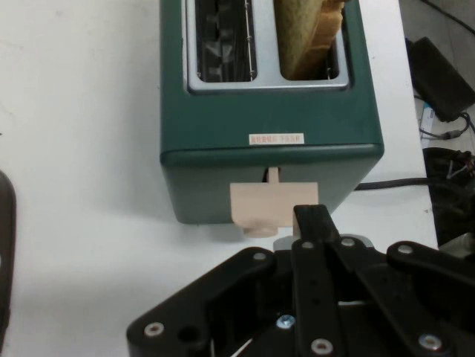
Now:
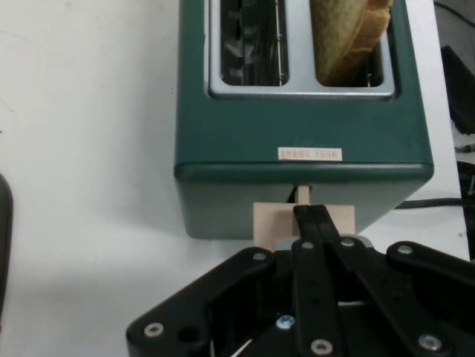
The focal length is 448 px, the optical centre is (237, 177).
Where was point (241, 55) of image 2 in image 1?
[219, 55]
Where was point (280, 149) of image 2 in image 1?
[250, 135]
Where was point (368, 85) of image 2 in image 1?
[328, 78]
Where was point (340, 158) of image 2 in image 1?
[302, 142]
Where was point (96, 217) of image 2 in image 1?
[92, 208]
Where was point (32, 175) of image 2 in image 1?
[31, 173]
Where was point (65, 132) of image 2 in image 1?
[60, 132]
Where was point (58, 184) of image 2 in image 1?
[56, 179]
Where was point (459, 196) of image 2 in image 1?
[424, 176]
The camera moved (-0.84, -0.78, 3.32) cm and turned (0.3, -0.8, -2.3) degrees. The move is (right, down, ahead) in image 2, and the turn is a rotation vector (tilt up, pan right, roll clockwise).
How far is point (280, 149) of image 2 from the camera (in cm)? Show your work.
In image 1: (250, 135)
Lens distortion: small
Without the rotation = (250, 135) rotated by (-0.3, 0.8, 2.3) degrees = (258, 138)
Disparity in x = 258 - 280 = -22 px
Pixels from centre = 258 - 237 = 21 px
Depth = (focal length * move right - pixels from centre * move ahead) / disparity = (448 * (-0.84) - 21 * 3.32) / (-22) = (-376.32 - 69.72) / (-22) = -446.04 / (-22) = 20.3 cm
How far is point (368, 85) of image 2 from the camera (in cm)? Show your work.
In image 1: (328, 78)
Lens distortion: small
Without the rotation = (328, 78) rotated by (-0.3, 0.8, 2.3) degrees = (338, 84)
Disparity in x = 338 - 368 = -30 px
Pixels from centre = 338 - 237 = 101 px
Depth = (focal length * move right - pixels from centre * move ahead) / disparity = (448 * (-0.84) - 101 * 3.32) / (-30) = (-376.32 - 335.32) / (-30) = -711.64 / (-30) = 23.7 cm
